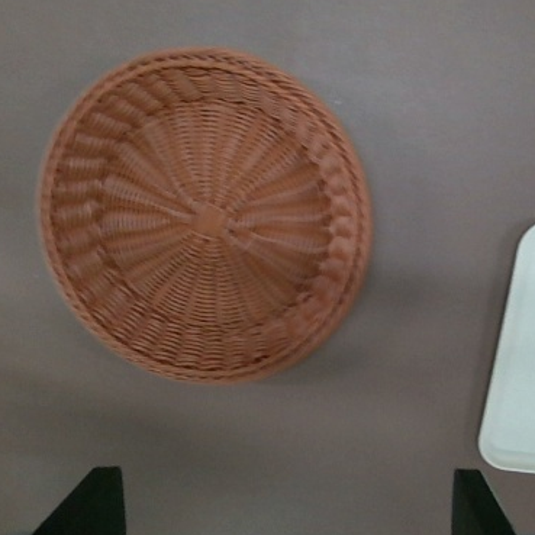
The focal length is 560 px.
Q1. In the wrist-mounted camera's picture, how far above or below the tool's aim does the round reddish-brown basket seen at column 208, row 216 appear? Answer in mm. Return JSON. Count up as positive.
A1. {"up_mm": 65}

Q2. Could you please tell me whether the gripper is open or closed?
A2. It is open.

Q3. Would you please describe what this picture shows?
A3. A round, reddish-brown woven basket sits on a plain grey surface, with part of a white tray-like object at the right edge and two dark gripper fingers at the bottom.

Q4. In the photo, does the round reddish-brown basket seen at column 208, row 216 appear to the left of the hand? Return JSON.
A4. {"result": true}

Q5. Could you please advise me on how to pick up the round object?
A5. Grip it gently by the rim.

Q6. How far past the fingertips, in the pointing direction, is the round reddish-brown basket seen at column 208, row 216? Answer in mm. Return JSON.
A6. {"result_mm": 381}

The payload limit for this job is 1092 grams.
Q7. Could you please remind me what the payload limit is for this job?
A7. The payload limit is 1092 grams.

